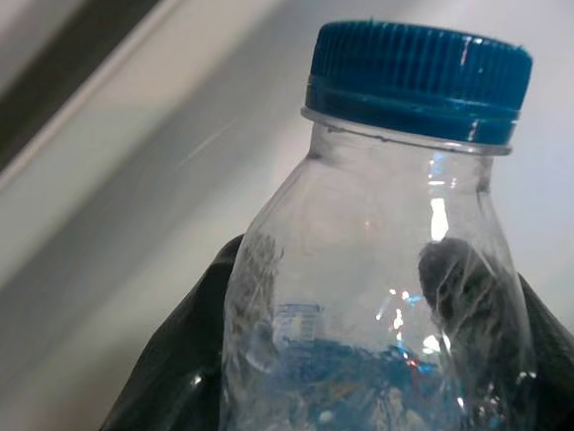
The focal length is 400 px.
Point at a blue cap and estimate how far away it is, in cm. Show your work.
Position in the image: (449, 84)
Opposite edges: (313, 60), (522, 98)
Apparent size = √((522 − 313)² + (98 − 60)²) = 212 px
Real size ≈ 3.3 cm
Depth = focal length × real size ÷ apparent size = 400 × 3.3 ÷ 212 = 6.2 cm
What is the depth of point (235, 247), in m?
0.08
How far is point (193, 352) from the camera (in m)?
0.06
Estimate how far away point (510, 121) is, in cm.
6.3
